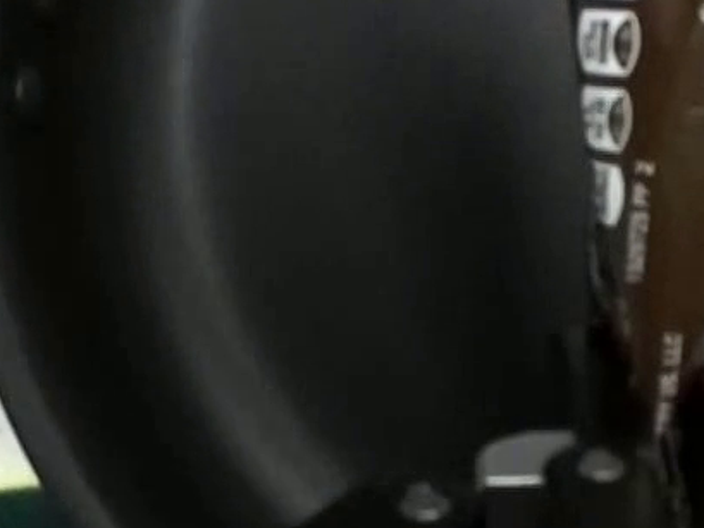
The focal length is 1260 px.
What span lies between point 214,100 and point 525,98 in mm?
67

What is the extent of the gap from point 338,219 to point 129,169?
4.5 centimetres

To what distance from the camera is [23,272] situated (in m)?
0.238

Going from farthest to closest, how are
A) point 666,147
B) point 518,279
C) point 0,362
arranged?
1. point 518,279
2. point 0,362
3. point 666,147

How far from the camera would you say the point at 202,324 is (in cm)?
27.2

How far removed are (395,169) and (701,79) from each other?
0.462 ft

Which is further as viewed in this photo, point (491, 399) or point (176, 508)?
point (491, 399)

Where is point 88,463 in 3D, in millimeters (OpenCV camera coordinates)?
(-49, 37, 236)

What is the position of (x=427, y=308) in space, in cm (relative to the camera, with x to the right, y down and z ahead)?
(1.7, 1.0, 27.4)

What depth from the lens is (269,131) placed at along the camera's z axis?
273 millimetres

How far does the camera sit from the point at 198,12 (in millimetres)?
270

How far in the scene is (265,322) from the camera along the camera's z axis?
0.274 meters

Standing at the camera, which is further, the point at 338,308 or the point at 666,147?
the point at 338,308

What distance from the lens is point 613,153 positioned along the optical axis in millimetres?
141

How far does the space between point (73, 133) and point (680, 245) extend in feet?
0.493

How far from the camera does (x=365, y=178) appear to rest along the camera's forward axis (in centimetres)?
27.3

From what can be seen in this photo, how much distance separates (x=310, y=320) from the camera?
10.83 inches
